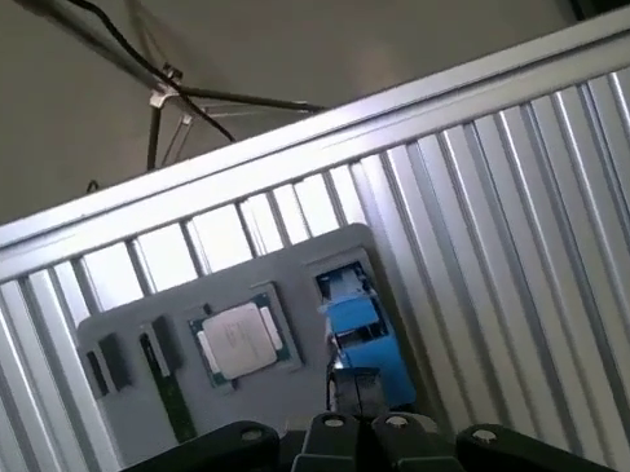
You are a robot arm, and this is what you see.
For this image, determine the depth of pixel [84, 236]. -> 33.9 cm
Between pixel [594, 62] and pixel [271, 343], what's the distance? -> 28.1 cm
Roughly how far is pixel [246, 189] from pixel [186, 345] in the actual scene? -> 10.9 cm
